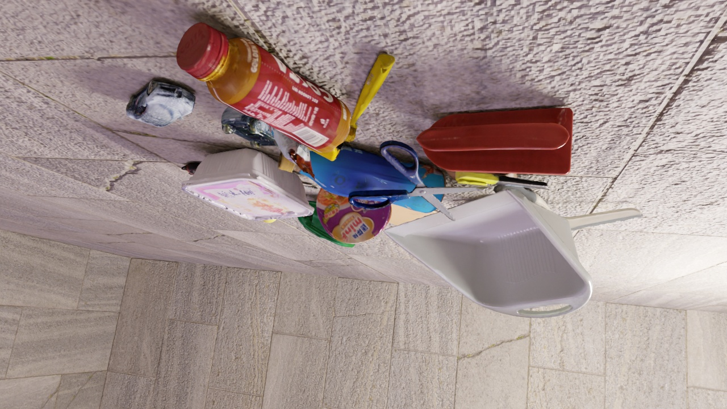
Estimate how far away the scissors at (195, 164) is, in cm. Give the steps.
Edges: (181, 168), (311, 182)
Real span across the line of sight ≈ 22.2 cm
Span in the image = √((311 − 181)² + (182 − 168)²) = 131 px
Focal length ≈ 520 px
Distance from the camera = focal length × real span / span in the image = 520 × 22.2 / 131 = 88.1 cm
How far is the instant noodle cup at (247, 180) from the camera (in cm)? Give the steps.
Edges: (201, 162), (313, 212)
Real span across the line of sight ≈ 18.5 cm
Span in the image = √((313 − 201)² + (212 − 162)²) = 123 px
Distance from the camera = focal length × real span / span in the image = 520 × 18.5 / 123 = 78.2 cm
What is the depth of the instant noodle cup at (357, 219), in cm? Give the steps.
Edges: (315, 206), (388, 223)
Real span across the line of sight ≈ 11.4 cm
Span in the image = √((388 − 315)² + (223 − 206)²) = 75 px
Distance from the camera = focal length × real span / span in the image = 520 × 11.4 / 75 = 79.0 cm
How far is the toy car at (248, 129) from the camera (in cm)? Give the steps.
Edges: (221, 116), (275, 142)
Real span across the line of sight ≈ 6.9 cm
Span in the image = √((275 − 221)² + (142 − 116)²) = 60 px
Distance from the camera = focal length × real span / span in the image = 520 × 6.9 / 60 = 59.8 cm
